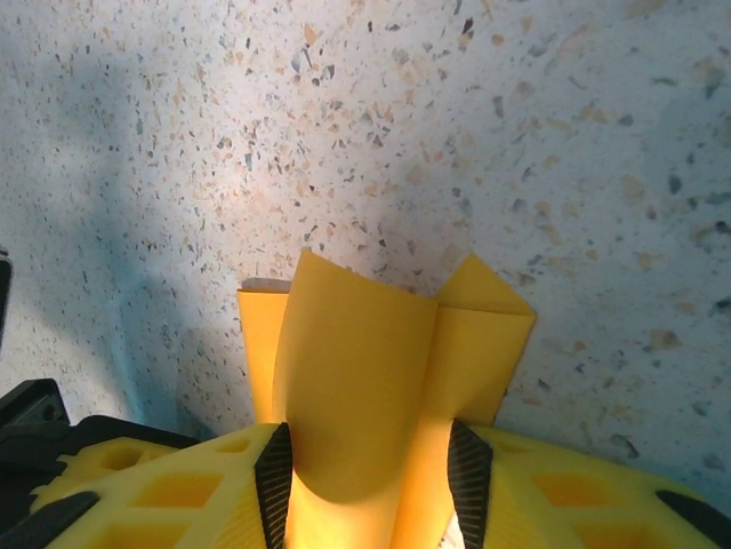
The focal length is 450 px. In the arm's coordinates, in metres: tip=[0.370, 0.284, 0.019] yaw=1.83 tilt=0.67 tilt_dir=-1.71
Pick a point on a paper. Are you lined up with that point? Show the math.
Paper: pixel (354, 355)
Where the gripper would land, going straight down: (383, 437)
Gap right in the picture: about -0.008 m
Gap up in the picture: about 0.017 m
Picture right, in the arm's axes = (cos(yaw), sin(yaw)) = (cos(1.83), sin(1.83)) = (-0.256, 0.967)
Picture up, in the arm's axes = (-sin(yaw), cos(yaw)) = (-0.967, -0.256)
Move = gap right * picture right + gap up * picture up = -0.008 * (-0.256, 0.967) + 0.017 * (-0.967, -0.256) = (-0.014, -0.012) m
Goal = tip + move = (0.370, 0.284) + (-0.014, -0.012) = (0.356, 0.272) m
Distance to move = sqrt((-0.014)^2 + (-0.012)^2) = 0.018 m
Lined up (within 0.02 m)? 0.018 < 0.02, so yes
